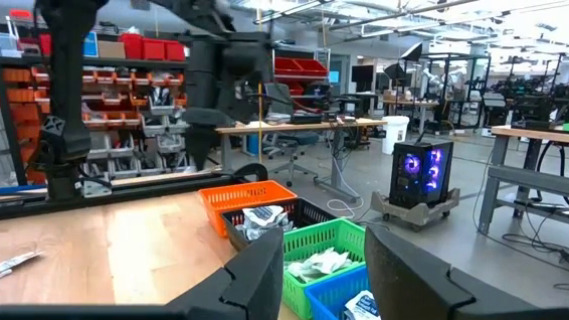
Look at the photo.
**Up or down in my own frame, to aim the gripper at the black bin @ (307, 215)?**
Move down.

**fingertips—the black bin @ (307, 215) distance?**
I estimate 44.9 cm.

